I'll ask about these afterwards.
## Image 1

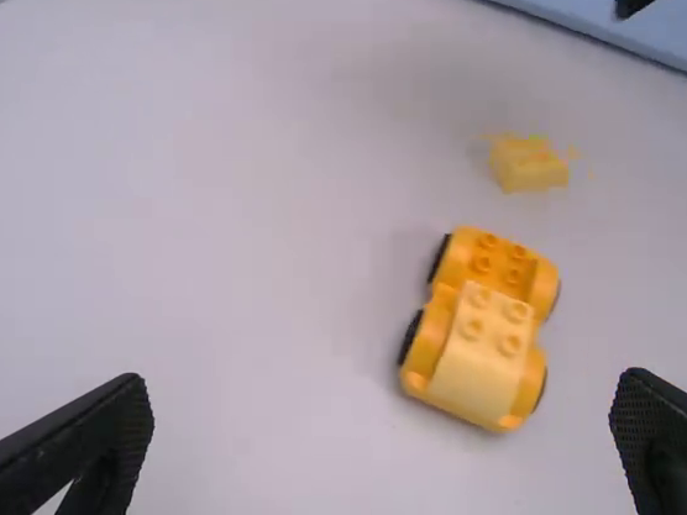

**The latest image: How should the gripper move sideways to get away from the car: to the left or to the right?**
Left.

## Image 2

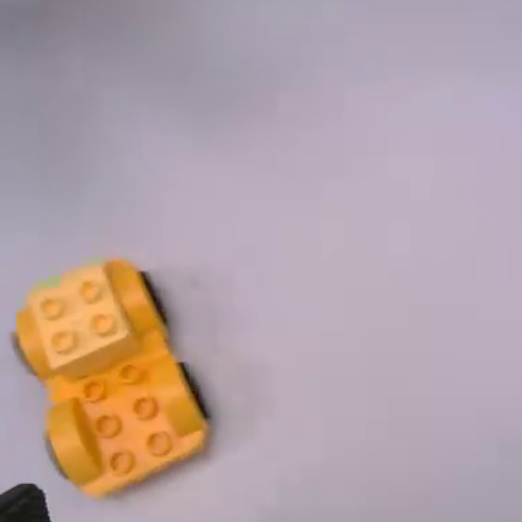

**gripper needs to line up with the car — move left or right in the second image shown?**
Left.

